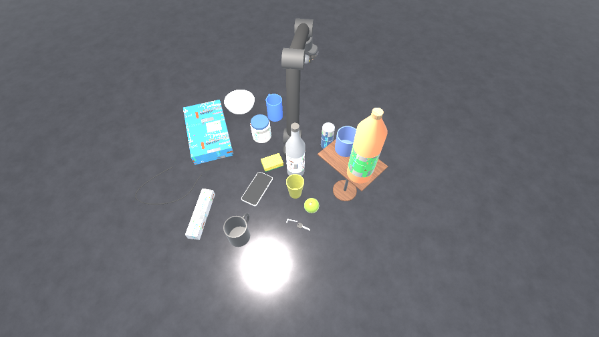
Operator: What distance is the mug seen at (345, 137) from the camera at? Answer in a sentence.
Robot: The mug seen at (345, 137) has a depth from the camera of 1.19 m.
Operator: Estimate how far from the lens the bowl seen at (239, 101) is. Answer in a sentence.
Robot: The camera depth at the bowl seen at (239, 101) is 1.62 m.
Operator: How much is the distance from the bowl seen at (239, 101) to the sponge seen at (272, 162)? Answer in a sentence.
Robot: Measured point to point, the bowl seen at (239, 101) and the sponge seen at (272, 162) are 0.42 m apart.
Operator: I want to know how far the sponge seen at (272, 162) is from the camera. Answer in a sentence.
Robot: From the viewpoint of this photo, the sponge seen at (272, 162) is 1.39 m away.
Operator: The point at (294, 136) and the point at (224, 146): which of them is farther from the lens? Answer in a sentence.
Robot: Between the point at (224, 146) and the point at (294, 136), the one that lies farther from the camera is the point at (224, 146).
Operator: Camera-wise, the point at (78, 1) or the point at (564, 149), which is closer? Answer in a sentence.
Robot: Out of the point at (78, 1) and the point at (564, 149), closest to the camera is the point at (564, 149).
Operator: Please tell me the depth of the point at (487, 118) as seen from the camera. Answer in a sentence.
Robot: The z-distance from the camera to the point at (487, 118) is 1.57 m.
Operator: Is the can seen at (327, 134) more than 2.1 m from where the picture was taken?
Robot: no
